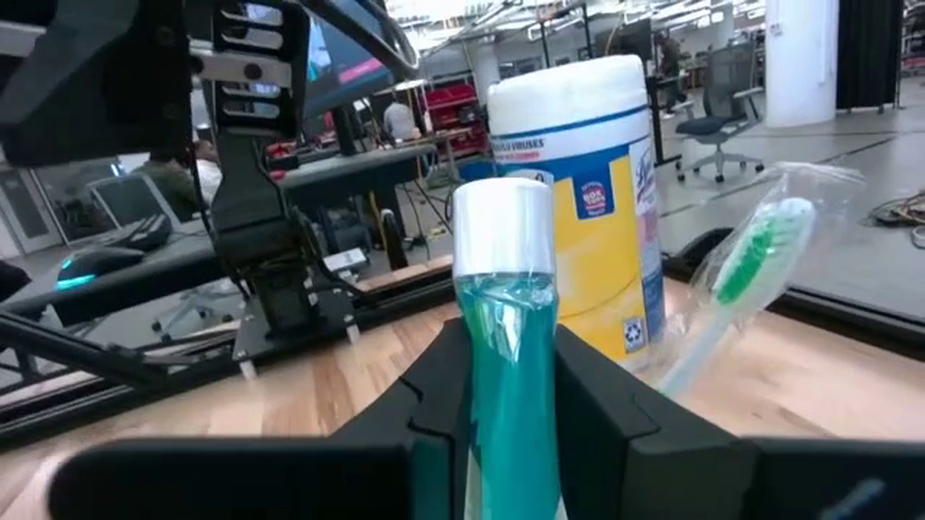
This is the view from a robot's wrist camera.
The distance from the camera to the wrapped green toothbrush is 4.2 inches.
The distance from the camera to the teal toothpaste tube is 3.5 inches.
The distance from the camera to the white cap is 3.7 inches.
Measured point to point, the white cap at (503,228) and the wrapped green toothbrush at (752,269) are 2.3 inches apart.
